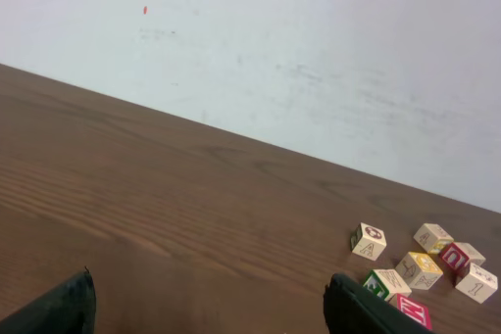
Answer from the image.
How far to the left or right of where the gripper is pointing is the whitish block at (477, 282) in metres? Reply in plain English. The arm's lateral step to align the jaws with the whitish block at (477, 282) is 0.315 m to the right.
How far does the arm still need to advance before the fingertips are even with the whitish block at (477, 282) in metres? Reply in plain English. Moving straight along its axis, the tool tip reaches the level of the whitish block at (477, 282) after 0.209 m.
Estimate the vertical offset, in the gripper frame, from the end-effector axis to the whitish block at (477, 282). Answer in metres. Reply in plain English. The gripper's vertical error to the whitish block at (477, 282), expressed in its own frame, is 0.204 m down.
